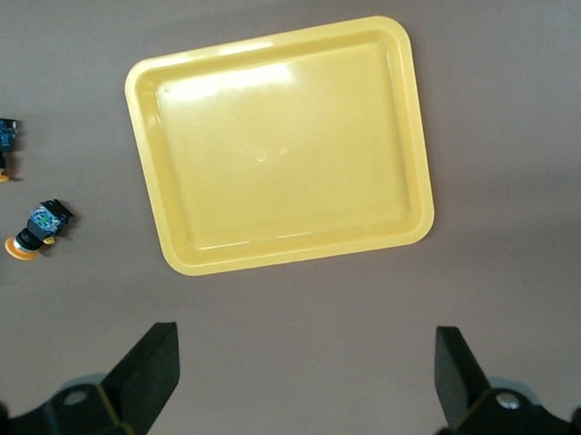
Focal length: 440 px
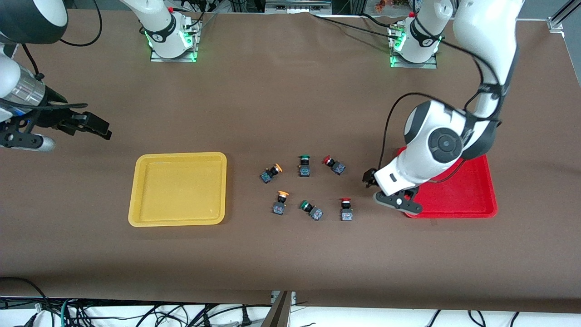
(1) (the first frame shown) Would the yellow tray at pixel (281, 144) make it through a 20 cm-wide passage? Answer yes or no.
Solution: no
